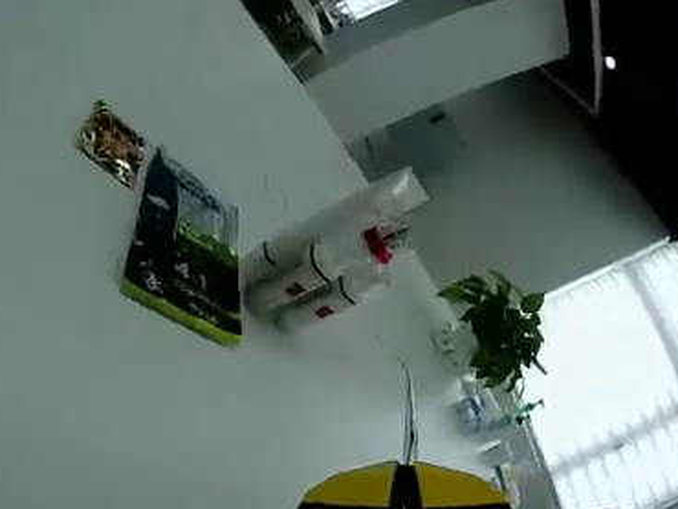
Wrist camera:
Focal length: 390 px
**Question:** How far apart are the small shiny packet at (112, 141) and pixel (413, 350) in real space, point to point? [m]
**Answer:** Roughly 0.750 m.

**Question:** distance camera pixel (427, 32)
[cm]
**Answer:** Estimated at 230.3 cm.

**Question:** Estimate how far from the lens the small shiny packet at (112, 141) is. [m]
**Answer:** The small shiny packet at (112, 141) sits about 0.261 m away.

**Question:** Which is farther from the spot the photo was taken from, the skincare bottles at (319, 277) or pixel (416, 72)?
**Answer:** Pixel (416, 72) is further.

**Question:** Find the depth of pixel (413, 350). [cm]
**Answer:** Its depth is about 84.8 cm.

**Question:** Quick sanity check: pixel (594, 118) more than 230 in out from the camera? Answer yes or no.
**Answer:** No.

